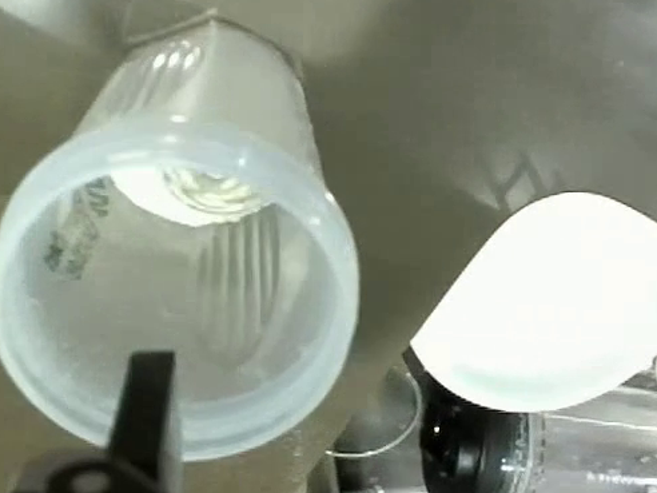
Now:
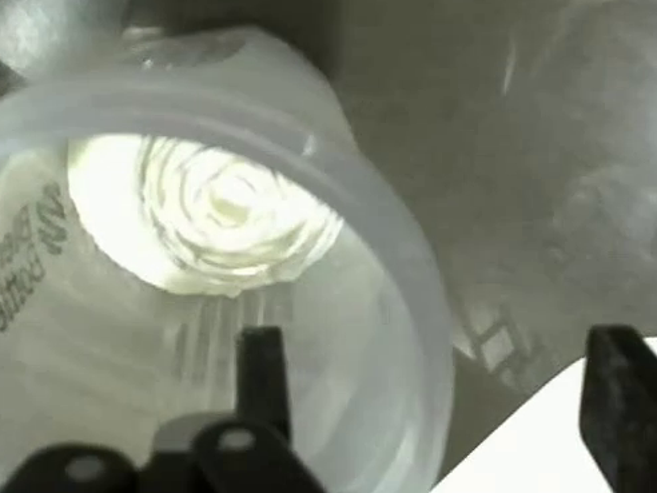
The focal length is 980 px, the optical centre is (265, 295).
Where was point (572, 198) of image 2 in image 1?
[479, 102]
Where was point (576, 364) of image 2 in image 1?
[509, 223]
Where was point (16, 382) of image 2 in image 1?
[98, 313]
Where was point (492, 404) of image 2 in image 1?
[450, 263]
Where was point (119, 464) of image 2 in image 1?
on the gripper
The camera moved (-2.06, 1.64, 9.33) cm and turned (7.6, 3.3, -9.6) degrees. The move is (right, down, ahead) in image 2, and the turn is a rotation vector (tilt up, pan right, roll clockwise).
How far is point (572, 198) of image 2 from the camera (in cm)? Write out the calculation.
In image 1: (479, 102)
Lens distortion: small
Without the rotation = (479, 102) rotated by (-7.6, -3.3, 9.6) degrees = (436, 268)
Disparity in x = 436 − 572 = -136 px
Pixels from centre = 436 − 265 = 171 px
Depth = (focal length × move right − pixels from centre × move ahead) ÷ disparity = (980 × (-2.06) − 171 × 9.33) ÷ (-136) = (-2018.8 − 1595.43) ÷ (-136) = -3614.23 ÷ (-136) = 26.6 cm
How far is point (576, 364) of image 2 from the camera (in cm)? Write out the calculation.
In image 1: (509, 223)
Lens distortion: small
Without the rotation = (509, 223) rotated by (-7.6, -3.3, 9.6) degrees = (448, 389)
Disparity in x = 448 − 576 = -128 px
Pixels from centre = 448 − 265 = 183 px
Depth = (focal length × move right − pixels from centre × move ahead) ÷ disparity = (980 × (-2.06) − 183 × 9.33) ÷ (-128) = (-2018.8 − 1707.39) ÷ (-128) = -3726.19 ÷ (-128) = 29.1 cm
